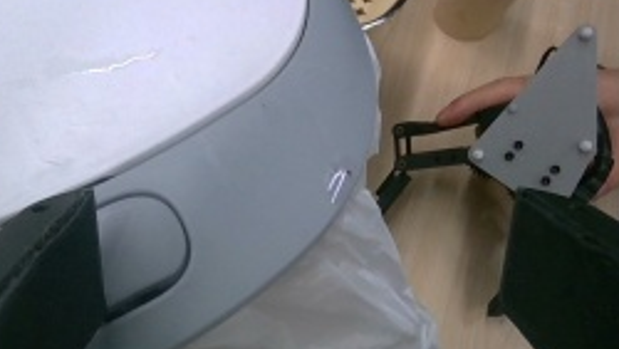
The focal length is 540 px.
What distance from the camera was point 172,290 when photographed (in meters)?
0.105

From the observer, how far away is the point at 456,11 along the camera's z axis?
0.468 meters

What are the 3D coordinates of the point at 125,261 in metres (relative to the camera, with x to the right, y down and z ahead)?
(-0.037, 0.017, 0.104)

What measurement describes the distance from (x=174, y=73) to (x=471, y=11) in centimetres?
38.9

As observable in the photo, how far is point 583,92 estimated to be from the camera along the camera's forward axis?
0.908ft

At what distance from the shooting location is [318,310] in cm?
13.1

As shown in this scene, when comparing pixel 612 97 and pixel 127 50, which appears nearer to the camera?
pixel 127 50

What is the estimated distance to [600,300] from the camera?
0.258ft

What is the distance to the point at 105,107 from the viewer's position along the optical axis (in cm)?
11.7

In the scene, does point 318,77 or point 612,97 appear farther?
point 612,97

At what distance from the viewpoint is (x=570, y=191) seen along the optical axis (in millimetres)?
287

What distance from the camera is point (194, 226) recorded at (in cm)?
11.0

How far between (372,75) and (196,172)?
0.184ft

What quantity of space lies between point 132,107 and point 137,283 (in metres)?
0.040

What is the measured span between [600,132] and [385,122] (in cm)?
16.6

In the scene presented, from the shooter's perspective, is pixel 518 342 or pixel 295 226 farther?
pixel 518 342

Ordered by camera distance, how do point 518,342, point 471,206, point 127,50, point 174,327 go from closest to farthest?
point 174,327
point 127,50
point 518,342
point 471,206

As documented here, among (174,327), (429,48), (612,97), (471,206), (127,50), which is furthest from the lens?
(429,48)

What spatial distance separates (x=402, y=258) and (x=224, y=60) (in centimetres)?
28.4

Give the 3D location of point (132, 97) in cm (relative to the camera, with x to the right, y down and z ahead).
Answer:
(-4.0, -1.7, 11.9)

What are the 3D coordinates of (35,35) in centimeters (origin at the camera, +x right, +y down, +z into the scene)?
(-6.5, -3.3, 12.1)

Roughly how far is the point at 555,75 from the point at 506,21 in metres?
0.257

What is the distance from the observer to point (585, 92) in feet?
0.907
